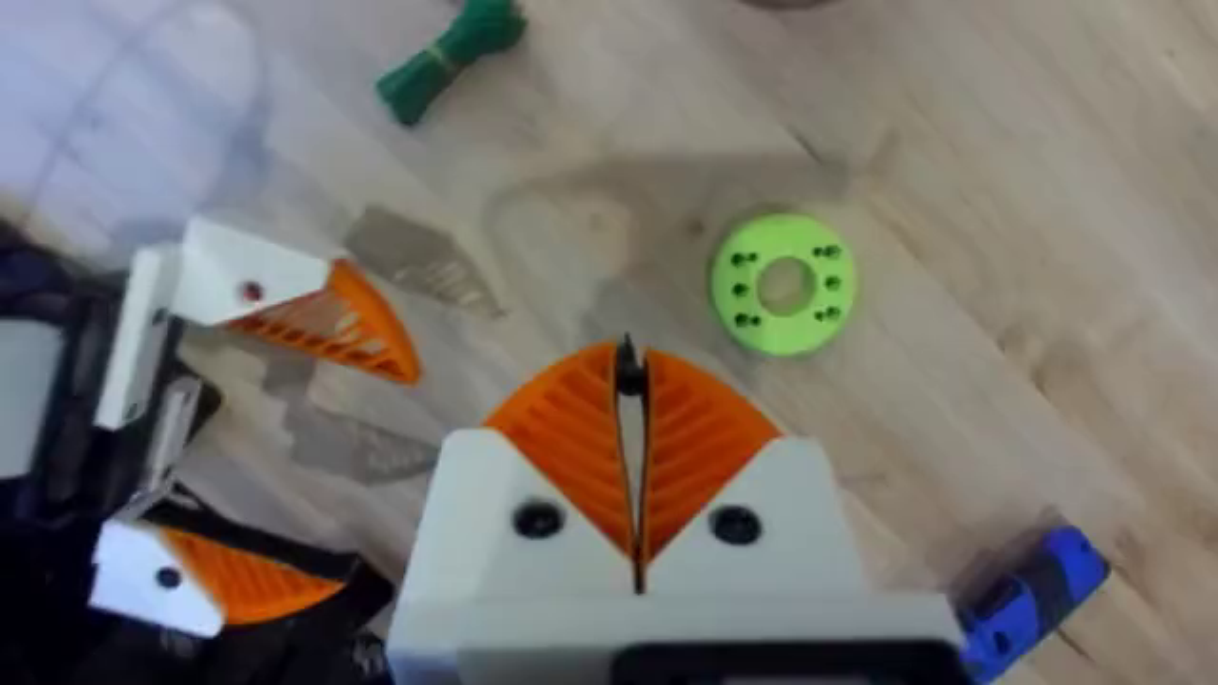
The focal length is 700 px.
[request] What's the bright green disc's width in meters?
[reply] 0.091 m
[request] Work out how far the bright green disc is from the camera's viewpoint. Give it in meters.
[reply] 0.428 m
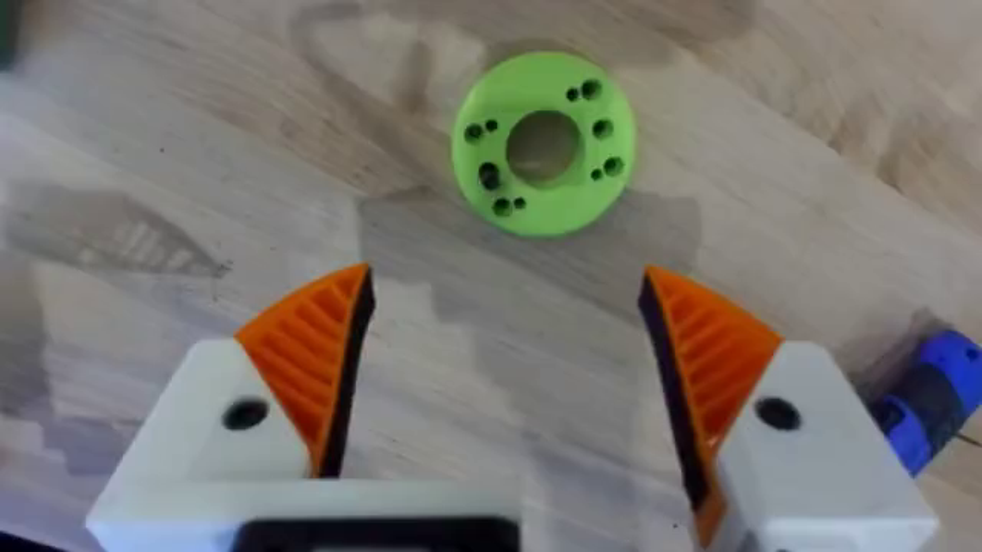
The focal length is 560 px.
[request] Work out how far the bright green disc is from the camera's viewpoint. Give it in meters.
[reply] 0.260 m
